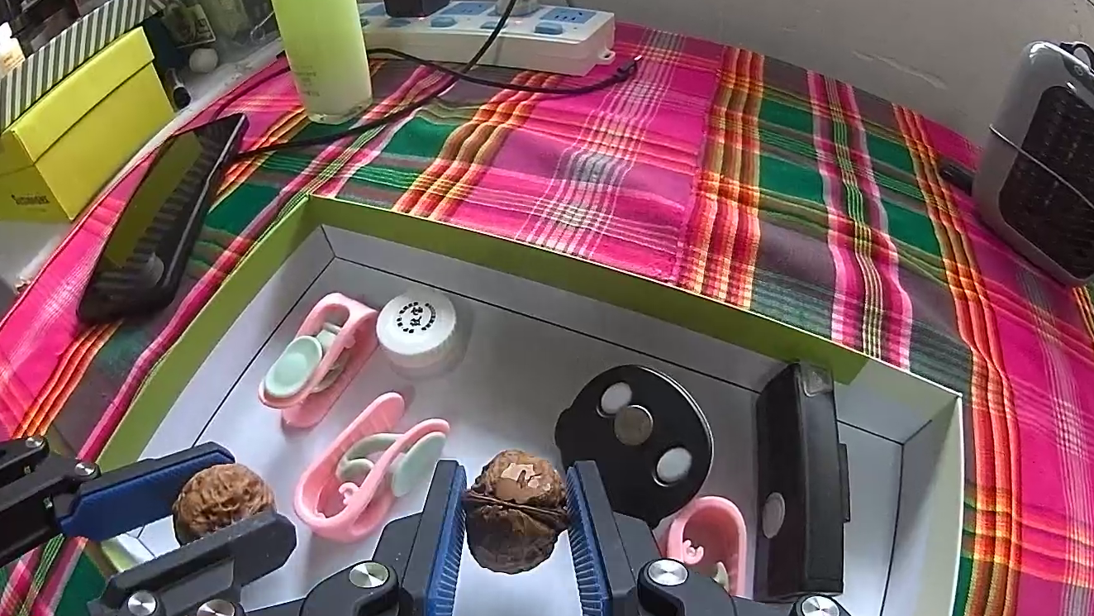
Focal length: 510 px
Is it true that the pink clip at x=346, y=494 is anywhere but the right half of the image? Answer: yes
With pixel columns counted from the left edge, is the pink clip's column minus the centre column negative or positive? Answer: negative
